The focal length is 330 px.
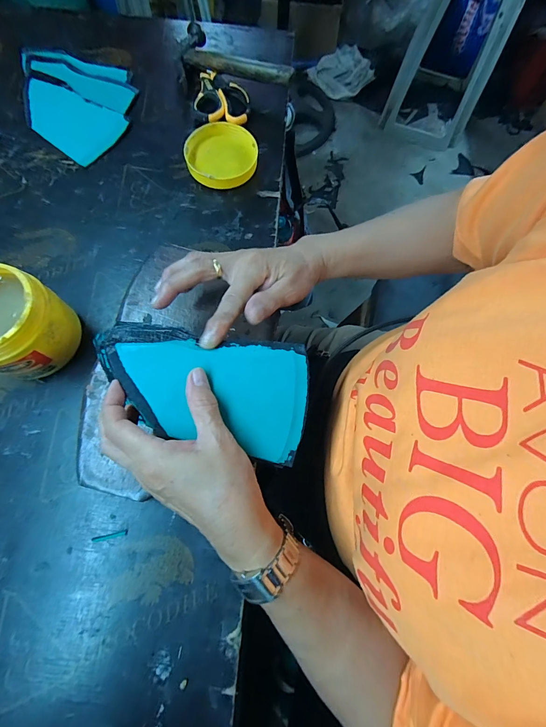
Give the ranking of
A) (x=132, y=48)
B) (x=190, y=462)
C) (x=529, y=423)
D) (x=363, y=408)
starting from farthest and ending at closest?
1. (x=132, y=48)
2. (x=363, y=408)
3. (x=190, y=462)
4. (x=529, y=423)

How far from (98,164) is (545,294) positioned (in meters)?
0.52

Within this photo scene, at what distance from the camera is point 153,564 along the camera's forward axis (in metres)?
0.30

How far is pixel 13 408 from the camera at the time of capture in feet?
1.13

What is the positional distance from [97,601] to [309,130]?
1.66 meters

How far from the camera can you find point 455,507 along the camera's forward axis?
0.580ft

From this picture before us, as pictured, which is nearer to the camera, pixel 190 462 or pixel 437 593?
pixel 437 593

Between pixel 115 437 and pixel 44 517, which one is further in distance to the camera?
pixel 44 517

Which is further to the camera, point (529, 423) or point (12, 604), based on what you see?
point (12, 604)

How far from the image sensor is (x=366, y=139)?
137.9cm

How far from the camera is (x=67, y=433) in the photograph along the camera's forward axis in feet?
1.11

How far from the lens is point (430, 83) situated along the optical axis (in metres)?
1.38

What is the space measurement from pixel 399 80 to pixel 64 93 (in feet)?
4.10

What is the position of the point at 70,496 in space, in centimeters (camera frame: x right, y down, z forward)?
(-19.7, 13.0, 31.8)

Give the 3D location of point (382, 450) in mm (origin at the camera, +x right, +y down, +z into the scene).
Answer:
(78, 63, 234)

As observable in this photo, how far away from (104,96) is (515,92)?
1658 millimetres

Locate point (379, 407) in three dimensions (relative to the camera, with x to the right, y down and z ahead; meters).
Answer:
(0.081, 0.033, 0.248)

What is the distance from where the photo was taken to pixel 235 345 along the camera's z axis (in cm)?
27.6

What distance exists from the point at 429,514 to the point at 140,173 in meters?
0.50

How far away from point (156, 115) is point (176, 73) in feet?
0.22

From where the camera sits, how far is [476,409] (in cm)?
18.9

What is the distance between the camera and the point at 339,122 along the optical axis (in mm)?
1426

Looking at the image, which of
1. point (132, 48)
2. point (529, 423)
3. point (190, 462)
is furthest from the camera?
point (132, 48)
